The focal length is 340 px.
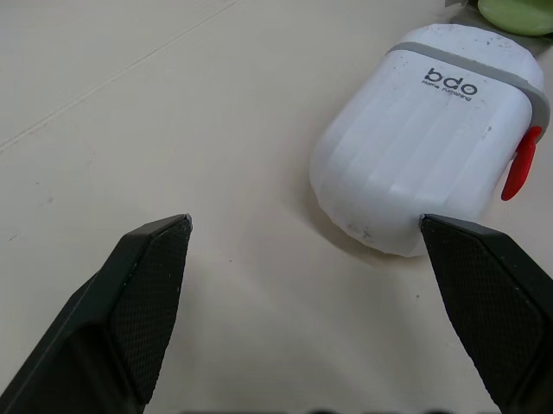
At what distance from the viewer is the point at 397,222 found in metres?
0.109

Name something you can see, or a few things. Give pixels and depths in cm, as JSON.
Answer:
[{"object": "little red latch", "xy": [519, 163], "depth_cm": 12.9}]

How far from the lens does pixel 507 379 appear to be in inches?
2.53

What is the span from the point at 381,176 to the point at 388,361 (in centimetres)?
6.0

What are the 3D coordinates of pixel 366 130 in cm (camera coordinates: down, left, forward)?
(-2.7, -3.2, 12.2)

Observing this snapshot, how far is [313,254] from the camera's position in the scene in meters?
0.132

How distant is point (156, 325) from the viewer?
0.243ft

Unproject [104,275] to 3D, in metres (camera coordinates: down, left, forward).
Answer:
(0.013, 0.033, 0.065)

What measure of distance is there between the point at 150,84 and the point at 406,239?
162 mm

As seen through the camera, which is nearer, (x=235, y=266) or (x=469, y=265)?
(x=469, y=265)

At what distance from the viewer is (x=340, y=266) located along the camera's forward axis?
12.9 cm

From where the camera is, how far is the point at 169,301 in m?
0.082

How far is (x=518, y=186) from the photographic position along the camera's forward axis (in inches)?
5.02

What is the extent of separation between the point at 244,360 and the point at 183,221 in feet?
0.165

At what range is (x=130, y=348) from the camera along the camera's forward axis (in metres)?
0.063

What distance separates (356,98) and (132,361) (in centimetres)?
11.7

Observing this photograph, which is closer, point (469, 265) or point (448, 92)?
point (469, 265)
